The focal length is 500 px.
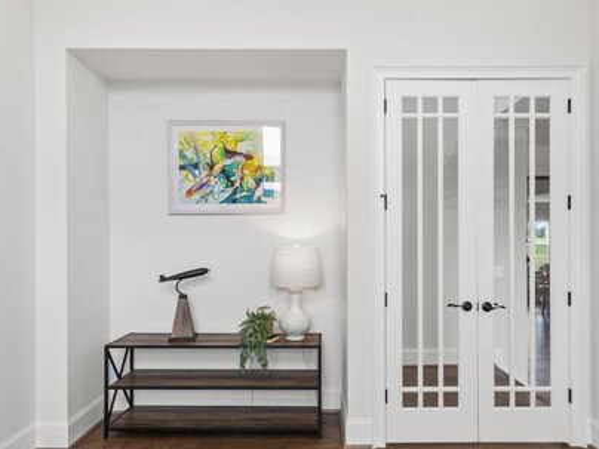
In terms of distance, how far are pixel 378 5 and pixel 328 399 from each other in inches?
105

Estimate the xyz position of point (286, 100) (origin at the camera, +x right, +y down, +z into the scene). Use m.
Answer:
(-0.09, -0.90, 3.68)

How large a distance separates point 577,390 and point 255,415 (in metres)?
2.06

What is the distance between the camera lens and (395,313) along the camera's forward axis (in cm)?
302

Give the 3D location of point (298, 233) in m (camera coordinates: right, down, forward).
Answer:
(0.00, 0.07, 3.65)

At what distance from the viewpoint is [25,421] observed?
2.93 metres

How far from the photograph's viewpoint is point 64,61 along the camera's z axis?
10.1ft

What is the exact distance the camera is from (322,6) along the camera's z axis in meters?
3.06

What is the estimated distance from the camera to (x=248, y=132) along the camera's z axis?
3.65 meters

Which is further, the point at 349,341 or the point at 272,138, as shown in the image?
the point at 272,138

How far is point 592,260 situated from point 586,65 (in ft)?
3.87

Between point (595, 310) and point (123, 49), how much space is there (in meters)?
3.24

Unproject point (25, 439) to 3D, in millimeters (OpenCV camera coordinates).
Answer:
(-1595, 1258, 2915)

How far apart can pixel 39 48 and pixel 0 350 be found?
1.78 meters

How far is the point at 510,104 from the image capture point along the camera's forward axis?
305 centimetres

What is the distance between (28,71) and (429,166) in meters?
2.46

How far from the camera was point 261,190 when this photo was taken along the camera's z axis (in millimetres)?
3645

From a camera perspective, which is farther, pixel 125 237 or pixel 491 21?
pixel 125 237

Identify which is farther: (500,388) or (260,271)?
(260,271)

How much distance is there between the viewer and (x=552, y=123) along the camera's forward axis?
3.05 meters

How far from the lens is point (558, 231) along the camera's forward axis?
301 cm
